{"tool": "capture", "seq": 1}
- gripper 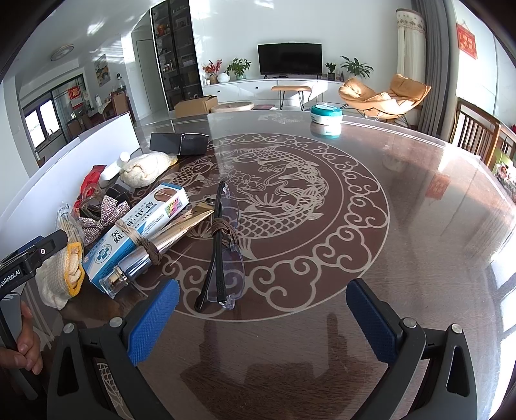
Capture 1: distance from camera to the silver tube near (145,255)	0.150 meters.
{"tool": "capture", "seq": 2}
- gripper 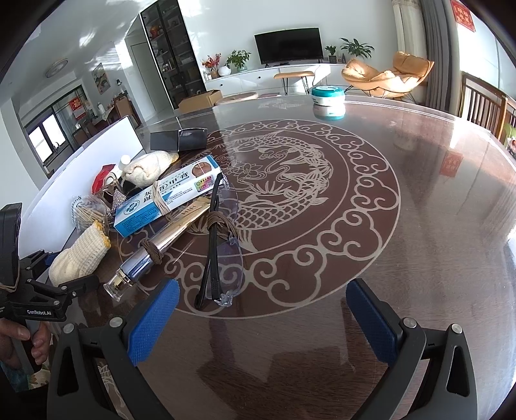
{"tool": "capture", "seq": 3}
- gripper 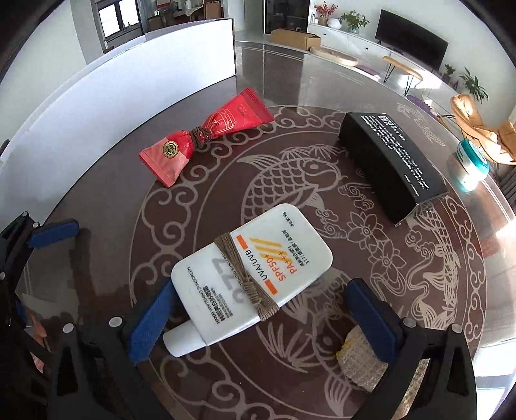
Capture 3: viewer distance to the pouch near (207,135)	0.153 meters.
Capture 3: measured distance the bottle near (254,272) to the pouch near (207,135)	0.121 meters.
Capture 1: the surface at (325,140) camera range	0.325 meters.
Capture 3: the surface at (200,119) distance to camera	0.204 meters.
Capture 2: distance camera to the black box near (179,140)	0.256 meters.
